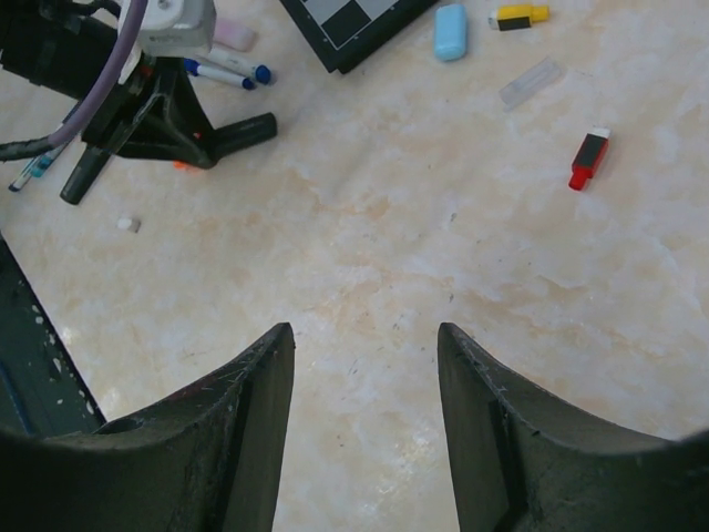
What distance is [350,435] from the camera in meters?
0.31

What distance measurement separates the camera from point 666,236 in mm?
262

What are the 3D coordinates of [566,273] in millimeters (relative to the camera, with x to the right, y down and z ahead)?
(127, 4, 280)

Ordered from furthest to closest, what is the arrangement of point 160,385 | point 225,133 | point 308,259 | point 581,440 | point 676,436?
point 225,133, point 160,385, point 308,259, point 676,436, point 581,440

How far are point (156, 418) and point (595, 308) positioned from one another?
0.834 feet

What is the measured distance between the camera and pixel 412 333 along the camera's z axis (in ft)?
1.02

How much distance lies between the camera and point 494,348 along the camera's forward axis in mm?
286

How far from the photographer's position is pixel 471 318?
0.976 feet

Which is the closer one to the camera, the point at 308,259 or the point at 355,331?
the point at 355,331

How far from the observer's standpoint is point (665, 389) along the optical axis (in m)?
0.24

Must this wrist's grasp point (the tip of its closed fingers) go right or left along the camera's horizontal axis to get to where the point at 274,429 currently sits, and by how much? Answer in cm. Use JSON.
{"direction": "left", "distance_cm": 2.3}

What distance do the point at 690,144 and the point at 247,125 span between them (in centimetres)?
32.6

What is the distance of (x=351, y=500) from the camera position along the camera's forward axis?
0.30 m

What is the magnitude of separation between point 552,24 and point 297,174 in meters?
0.22

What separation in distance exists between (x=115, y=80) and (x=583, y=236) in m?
0.30

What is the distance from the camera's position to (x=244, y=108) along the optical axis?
44.6 centimetres

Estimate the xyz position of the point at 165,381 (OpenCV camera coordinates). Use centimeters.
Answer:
(-15.2, 9.3, 39.2)

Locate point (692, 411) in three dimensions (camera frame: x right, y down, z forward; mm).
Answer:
(173, 74, 233)

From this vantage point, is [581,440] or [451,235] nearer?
[581,440]

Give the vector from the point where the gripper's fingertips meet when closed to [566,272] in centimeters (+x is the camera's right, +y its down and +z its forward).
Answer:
(12.3, -1.8, 13.1)

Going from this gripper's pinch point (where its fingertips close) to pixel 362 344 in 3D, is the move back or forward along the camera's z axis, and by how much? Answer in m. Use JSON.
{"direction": "forward", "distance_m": 0.176}

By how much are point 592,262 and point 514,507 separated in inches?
9.44

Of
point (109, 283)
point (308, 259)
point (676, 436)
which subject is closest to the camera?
point (676, 436)

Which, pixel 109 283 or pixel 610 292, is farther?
pixel 109 283

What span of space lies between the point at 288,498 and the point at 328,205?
0.684ft

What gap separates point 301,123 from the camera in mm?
410

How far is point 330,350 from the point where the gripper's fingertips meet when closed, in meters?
0.19
